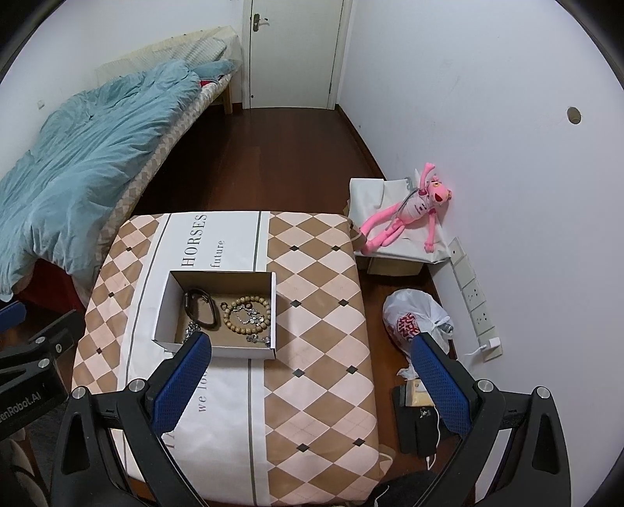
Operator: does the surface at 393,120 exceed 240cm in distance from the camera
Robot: No
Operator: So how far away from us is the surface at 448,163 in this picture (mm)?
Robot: 740mm, roughly.
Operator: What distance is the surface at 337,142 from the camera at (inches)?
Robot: 66.2in or so.
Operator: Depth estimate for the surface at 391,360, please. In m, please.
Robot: 0.797m.
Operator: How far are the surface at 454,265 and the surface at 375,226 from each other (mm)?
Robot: approx 339mm
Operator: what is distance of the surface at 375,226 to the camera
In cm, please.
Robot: About 88.8cm.
